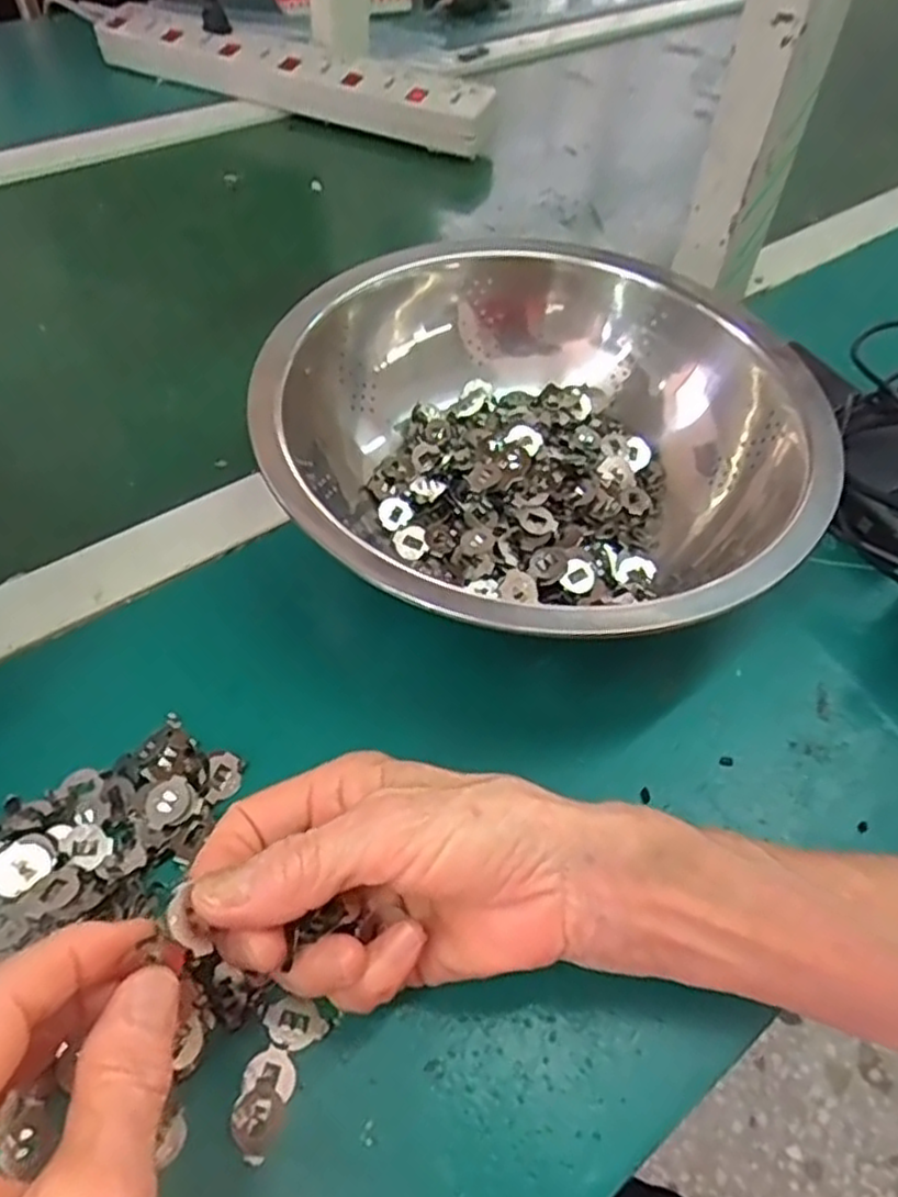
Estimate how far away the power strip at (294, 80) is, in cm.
70.1
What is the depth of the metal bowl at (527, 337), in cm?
38.6
